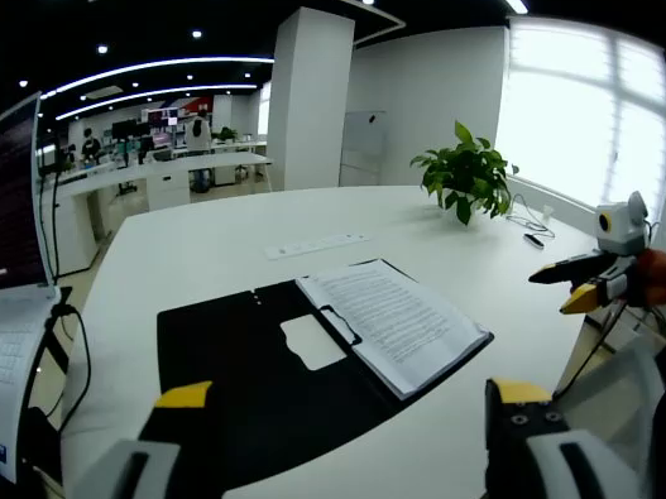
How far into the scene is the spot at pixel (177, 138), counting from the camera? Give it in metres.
4.146m from the camera.
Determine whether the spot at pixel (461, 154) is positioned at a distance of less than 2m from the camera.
Yep.
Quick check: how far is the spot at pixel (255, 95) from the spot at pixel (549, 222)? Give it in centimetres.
Around 793.0cm, point to point.
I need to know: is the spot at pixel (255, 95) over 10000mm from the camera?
Nope.
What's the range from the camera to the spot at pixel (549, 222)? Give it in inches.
About 49.2in.
